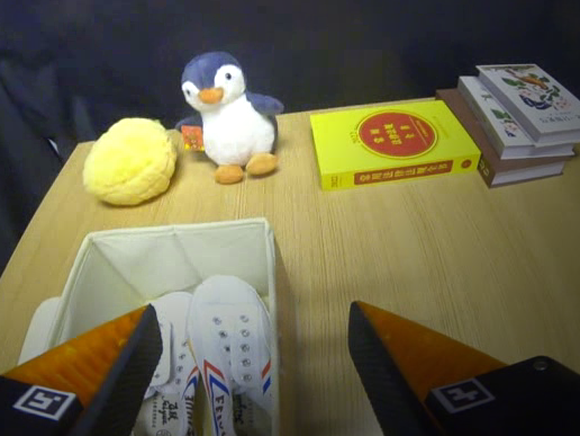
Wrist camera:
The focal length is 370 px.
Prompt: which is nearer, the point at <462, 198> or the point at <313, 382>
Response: the point at <313, 382>

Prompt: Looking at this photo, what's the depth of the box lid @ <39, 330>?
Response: 42.0cm

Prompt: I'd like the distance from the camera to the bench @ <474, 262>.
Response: 43.9cm

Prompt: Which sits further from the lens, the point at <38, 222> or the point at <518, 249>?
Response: the point at <38, 222>

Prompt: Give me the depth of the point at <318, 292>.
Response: 44.9cm

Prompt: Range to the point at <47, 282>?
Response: 48.8cm

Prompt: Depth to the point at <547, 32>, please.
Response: 62.5cm

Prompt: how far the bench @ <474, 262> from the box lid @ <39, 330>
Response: 60.1cm

